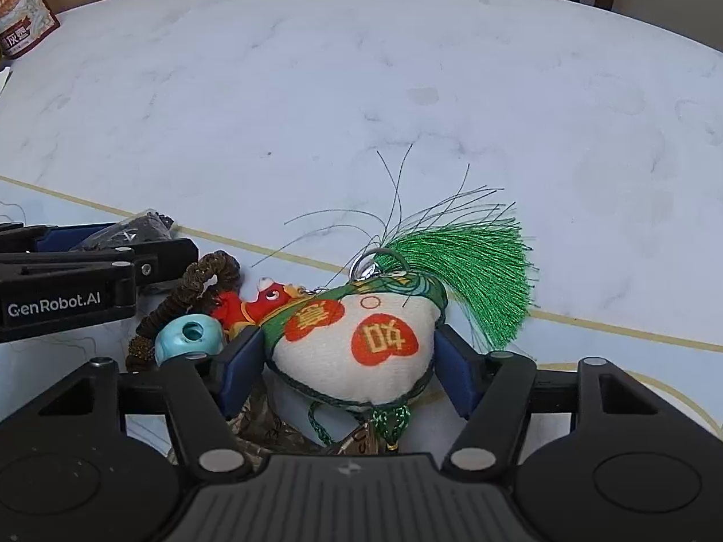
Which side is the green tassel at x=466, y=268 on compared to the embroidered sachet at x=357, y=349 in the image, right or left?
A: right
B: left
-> A: right
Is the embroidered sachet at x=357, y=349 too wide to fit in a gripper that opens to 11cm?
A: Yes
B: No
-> B: No
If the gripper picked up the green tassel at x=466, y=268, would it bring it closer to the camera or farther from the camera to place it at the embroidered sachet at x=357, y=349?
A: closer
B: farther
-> A: closer
